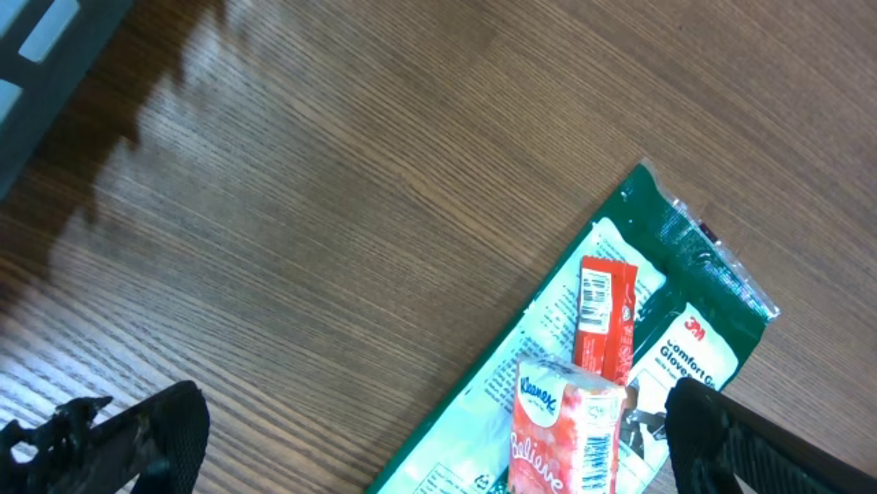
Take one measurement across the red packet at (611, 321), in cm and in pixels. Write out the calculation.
True size ≈ 2.8 cm
Endpoints: (579, 318), (632, 323)
Size in pixels = √((632 - 579)² + (323 - 318)²) = 53 px
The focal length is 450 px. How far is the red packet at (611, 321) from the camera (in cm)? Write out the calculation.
Depth = focal length × true size / size in pixels = 450 × 2.8 / 53 = 23.8 cm
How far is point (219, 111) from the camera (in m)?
0.21
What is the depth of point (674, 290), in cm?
25.5
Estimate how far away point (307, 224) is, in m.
0.22
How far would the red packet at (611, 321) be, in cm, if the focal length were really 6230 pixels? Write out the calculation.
Depth = focal length × true size / size in pixels = 6230 × 2.8 / 53 = 329.1 cm
